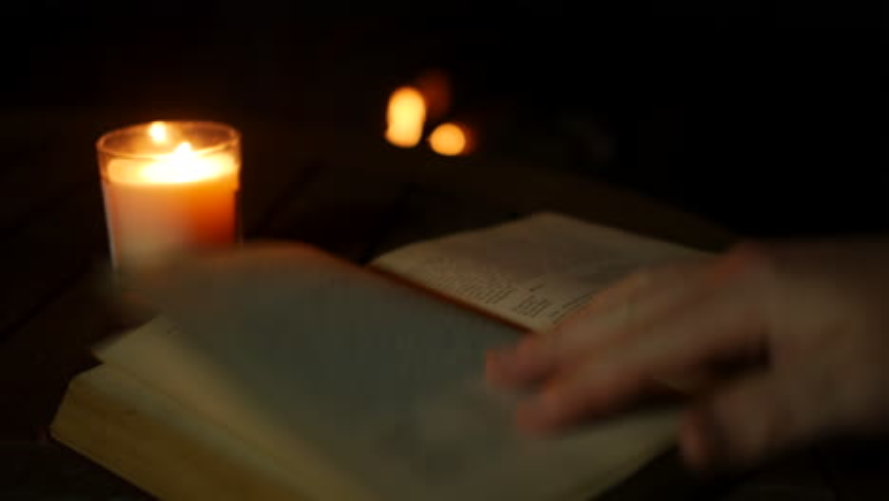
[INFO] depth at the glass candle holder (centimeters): 68.7
